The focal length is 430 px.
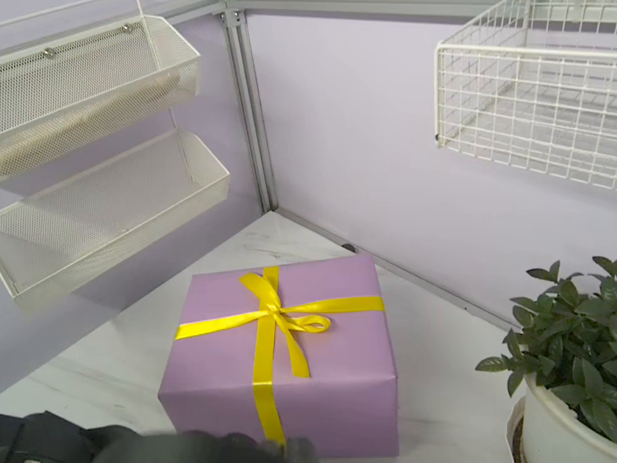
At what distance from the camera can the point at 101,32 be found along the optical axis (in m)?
0.572

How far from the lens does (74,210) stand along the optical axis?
618mm

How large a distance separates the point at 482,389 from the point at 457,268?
17.3 cm

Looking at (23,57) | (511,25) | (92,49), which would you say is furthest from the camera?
(92,49)

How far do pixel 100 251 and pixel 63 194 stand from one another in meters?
0.134

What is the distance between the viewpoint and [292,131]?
0.786m

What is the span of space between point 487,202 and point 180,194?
0.476 metres

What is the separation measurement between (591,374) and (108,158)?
0.642 meters

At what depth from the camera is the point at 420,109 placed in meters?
0.568

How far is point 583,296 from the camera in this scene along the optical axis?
375 millimetres

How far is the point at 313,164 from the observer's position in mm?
783

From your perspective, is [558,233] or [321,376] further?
[558,233]

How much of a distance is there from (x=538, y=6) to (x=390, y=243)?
40.1 cm

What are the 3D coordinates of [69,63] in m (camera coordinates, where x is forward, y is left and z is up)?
(0.558, 0.329, 0.215)

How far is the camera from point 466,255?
62.9 centimetres

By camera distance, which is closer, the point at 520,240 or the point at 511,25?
the point at 511,25

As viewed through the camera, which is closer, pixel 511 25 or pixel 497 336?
pixel 511 25

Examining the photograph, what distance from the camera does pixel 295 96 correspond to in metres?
0.734

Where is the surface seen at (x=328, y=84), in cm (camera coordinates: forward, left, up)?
(66.4, -2.9, 21.5)

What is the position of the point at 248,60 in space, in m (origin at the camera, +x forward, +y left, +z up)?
(0.767, 0.113, 0.292)

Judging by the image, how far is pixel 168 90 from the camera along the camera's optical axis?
54.6 centimetres

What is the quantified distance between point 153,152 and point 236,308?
0.328 m

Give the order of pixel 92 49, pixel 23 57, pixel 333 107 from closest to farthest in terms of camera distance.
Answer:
1. pixel 23 57
2. pixel 92 49
3. pixel 333 107
